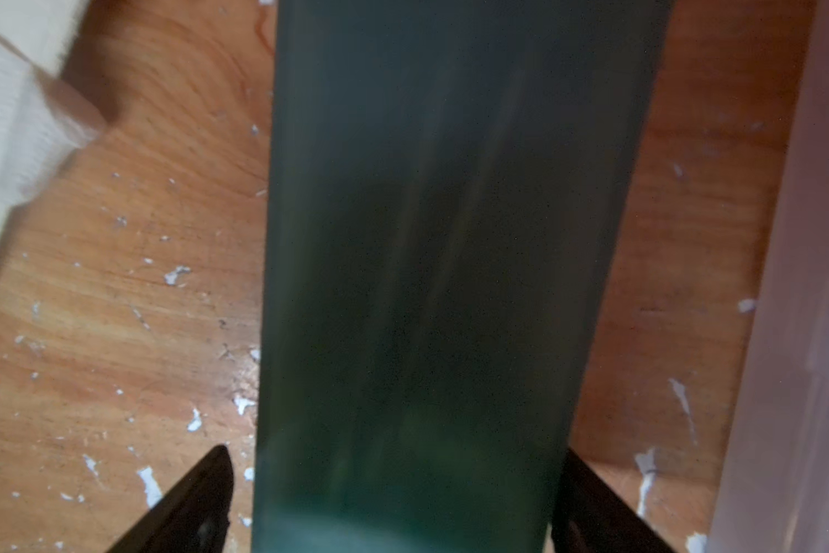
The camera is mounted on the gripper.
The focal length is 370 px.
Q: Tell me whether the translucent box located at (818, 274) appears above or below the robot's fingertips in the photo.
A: above
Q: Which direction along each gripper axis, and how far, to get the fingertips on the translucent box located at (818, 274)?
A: right 9.7 cm; up 4.6 cm; forward 1.2 cm
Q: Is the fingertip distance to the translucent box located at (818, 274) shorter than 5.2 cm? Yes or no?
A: no
